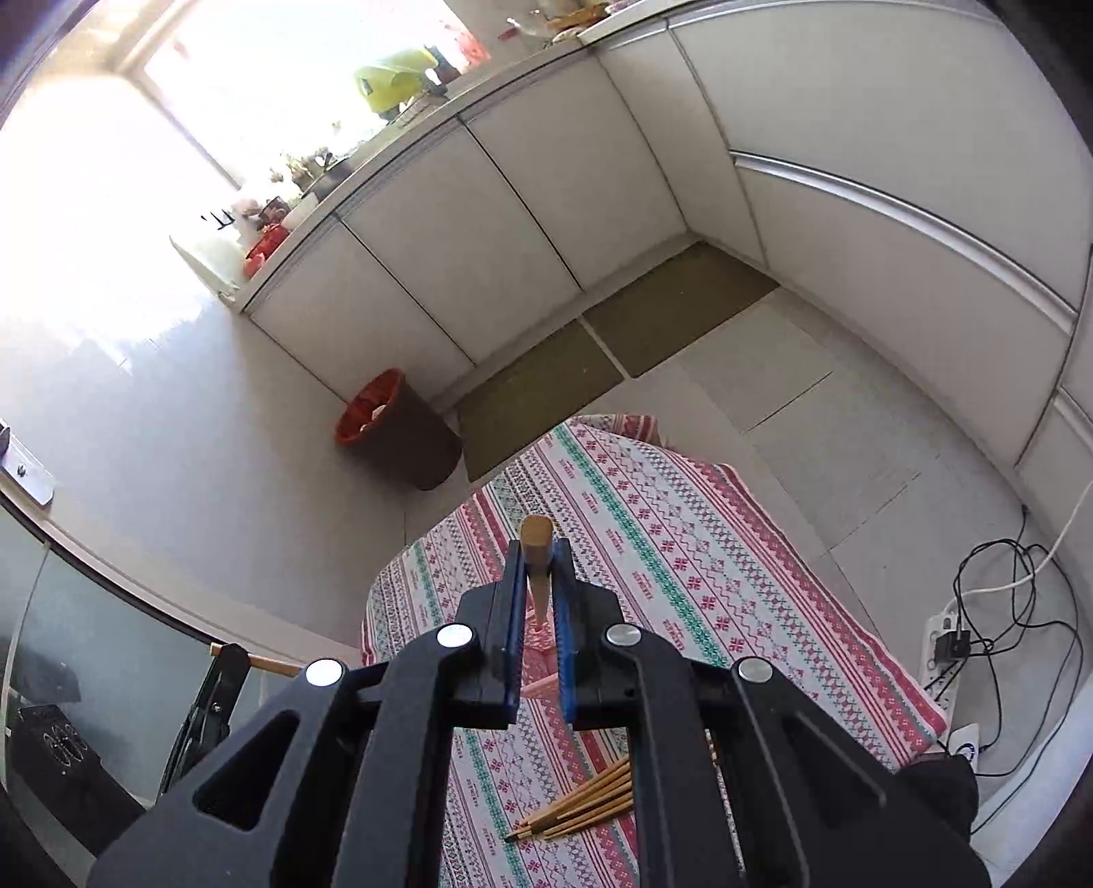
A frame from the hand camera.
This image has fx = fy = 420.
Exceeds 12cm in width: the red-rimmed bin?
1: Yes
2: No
1: Yes
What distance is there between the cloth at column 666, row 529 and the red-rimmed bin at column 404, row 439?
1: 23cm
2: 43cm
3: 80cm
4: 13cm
3: 80cm
